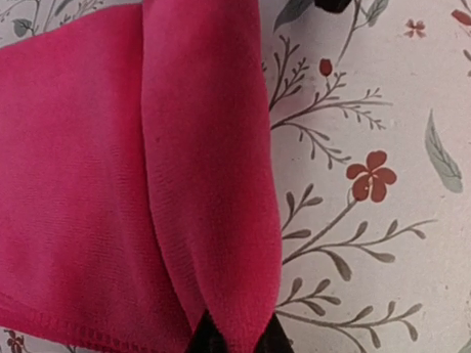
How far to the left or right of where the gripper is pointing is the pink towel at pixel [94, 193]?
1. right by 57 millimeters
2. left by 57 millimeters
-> 2.
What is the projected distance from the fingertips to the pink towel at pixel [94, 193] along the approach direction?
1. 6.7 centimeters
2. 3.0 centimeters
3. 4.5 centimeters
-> 3.
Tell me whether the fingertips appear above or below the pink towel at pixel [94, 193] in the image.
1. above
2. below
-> 2.
